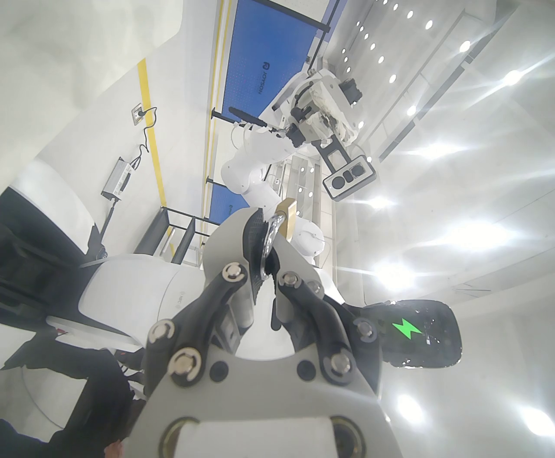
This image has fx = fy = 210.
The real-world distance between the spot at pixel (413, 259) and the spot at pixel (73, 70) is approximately 17 ft.
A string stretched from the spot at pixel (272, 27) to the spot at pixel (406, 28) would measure 21 ft.
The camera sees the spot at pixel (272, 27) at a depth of 7 ft.
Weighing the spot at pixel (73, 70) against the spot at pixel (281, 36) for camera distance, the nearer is the spot at pixel (73, 70).
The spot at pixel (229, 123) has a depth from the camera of 11 ft.
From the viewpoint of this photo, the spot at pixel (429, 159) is 15 ft away.
